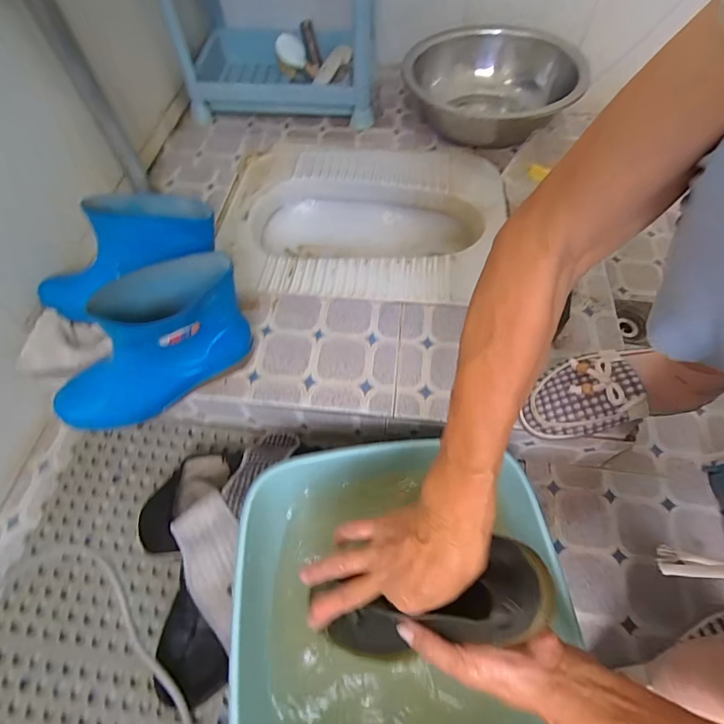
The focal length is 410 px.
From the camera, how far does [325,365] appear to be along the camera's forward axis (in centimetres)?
54.8

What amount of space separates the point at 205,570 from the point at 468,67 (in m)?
1.007

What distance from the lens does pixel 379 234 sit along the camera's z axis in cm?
81.8

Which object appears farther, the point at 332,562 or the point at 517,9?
the point at 517,9

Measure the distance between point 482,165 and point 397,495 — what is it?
0.620 m

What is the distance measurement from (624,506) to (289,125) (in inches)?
35.38

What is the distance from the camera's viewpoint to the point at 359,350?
0.555m

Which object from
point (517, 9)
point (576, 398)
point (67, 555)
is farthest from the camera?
point (517, 9)

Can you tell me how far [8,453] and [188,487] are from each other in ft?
0.955

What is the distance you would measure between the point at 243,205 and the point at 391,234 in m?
0.285

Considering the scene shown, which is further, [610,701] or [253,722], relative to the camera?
[253,722]

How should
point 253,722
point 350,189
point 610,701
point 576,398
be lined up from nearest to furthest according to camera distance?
point 610,701
point 253,722
point 576,398
point 350,189

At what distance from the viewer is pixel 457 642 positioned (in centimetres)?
32.5

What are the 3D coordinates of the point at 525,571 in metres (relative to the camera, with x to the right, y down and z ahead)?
(0.126, 0.162, 0.317)

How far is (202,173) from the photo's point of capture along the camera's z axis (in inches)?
31.10

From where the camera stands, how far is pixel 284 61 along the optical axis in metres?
0.939

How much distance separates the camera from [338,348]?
0.559 m

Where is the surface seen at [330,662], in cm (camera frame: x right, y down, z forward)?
(-3.2, 30.7, 41.7)

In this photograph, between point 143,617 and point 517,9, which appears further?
point 517,9

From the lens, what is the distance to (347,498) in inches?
19.75

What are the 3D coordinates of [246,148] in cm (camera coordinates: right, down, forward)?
(-23.3, -43.0, 82.4)

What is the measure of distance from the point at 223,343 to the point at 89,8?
65.8 cm

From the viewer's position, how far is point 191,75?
0.832 m
